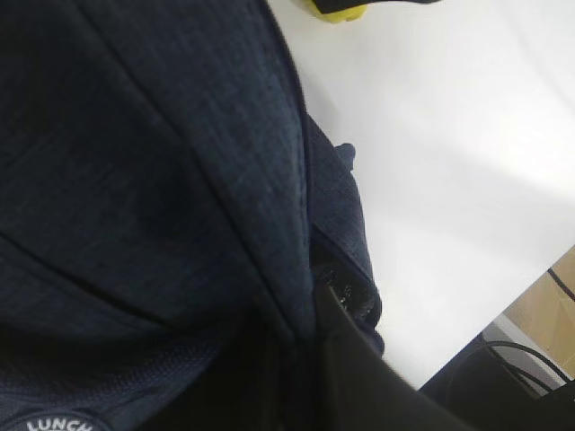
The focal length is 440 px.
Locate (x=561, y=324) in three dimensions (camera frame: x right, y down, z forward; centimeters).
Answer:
(95.2, 43.0, 154.8)

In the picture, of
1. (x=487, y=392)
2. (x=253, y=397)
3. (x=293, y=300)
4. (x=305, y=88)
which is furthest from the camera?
(x=487, y=392)

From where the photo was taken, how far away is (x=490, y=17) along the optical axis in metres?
0.311

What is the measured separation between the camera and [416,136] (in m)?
0.310

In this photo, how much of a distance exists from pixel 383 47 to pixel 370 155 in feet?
0.235

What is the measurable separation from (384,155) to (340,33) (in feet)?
0.280

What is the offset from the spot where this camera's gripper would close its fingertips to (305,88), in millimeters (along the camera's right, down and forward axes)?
(9, -103, 161)

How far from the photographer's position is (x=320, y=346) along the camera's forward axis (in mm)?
87

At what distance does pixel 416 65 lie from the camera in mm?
302

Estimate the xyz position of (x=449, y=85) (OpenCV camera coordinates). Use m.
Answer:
(0.113, -0.081, 0.311)

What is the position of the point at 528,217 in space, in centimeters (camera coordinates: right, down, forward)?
(18.9, 1.3, 34.9)

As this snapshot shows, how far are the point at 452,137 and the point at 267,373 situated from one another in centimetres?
28.0

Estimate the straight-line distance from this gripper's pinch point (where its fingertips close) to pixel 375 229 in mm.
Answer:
202

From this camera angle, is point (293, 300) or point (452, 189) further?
point (452, 189)

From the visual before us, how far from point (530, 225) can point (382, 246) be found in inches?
5.05

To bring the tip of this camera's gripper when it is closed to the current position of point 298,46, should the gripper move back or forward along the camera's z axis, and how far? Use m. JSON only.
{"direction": "forward", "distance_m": 0.156}

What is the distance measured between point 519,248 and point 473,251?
0.142ft

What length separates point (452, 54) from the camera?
307mm

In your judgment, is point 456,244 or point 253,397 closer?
point 253,397

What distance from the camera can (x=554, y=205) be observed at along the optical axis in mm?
354

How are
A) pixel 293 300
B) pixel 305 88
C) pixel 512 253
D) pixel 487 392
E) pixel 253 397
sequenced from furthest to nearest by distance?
pixel 487 392, pixel 512 253, pixel 305 88, pixel 293 300, pixel 253 397

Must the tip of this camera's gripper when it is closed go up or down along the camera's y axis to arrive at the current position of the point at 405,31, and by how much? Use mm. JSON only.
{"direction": "up", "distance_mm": 144}

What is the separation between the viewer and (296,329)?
0.091m

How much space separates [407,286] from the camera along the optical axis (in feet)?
1.079

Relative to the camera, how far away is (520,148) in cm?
33.6

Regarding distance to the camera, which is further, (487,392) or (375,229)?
(487,392)

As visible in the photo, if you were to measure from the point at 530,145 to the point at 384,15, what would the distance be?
152mm
